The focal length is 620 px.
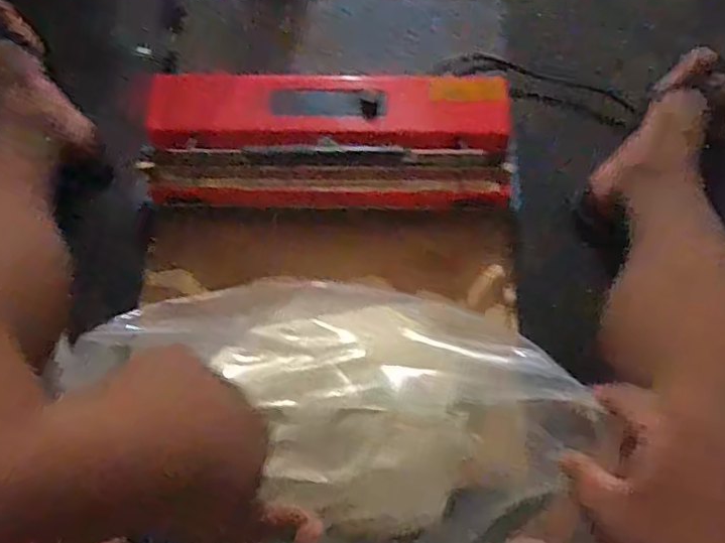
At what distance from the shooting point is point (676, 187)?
0.662 m

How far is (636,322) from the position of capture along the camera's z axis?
56.1 centimetres

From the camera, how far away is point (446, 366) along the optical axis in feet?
1.824

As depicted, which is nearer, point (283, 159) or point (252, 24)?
point (283, 159)

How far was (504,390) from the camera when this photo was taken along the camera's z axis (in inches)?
21.99

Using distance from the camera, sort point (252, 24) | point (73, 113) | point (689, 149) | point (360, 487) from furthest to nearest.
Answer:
1. point (252, 24)
2. point (73, 113)
3. point (689, 149)
4. point (360, 487)

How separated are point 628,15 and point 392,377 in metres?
0.697

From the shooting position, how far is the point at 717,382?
0.452 metres

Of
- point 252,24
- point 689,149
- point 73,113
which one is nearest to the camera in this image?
point 689,149

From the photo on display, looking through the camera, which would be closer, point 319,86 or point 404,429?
point 404,429

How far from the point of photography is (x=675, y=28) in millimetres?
900

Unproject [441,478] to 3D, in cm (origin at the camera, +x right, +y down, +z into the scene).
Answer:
(7.0, 18.5, 55.9)

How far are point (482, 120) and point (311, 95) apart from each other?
8.26 inches

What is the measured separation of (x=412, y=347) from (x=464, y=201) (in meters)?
0.254

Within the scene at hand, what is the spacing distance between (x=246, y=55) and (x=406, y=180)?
16.94 inches

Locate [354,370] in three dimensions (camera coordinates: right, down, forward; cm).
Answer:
(-0.7, 8.7, 54.5)

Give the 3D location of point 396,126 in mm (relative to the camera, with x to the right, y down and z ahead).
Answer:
(40, -171, 724)

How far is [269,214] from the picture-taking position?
2.485ft

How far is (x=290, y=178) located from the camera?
0.745 meters

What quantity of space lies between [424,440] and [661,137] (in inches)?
17.96

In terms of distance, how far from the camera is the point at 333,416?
1.779 ft

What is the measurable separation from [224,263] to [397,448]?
0.339 meters

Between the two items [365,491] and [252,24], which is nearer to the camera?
[365,491]
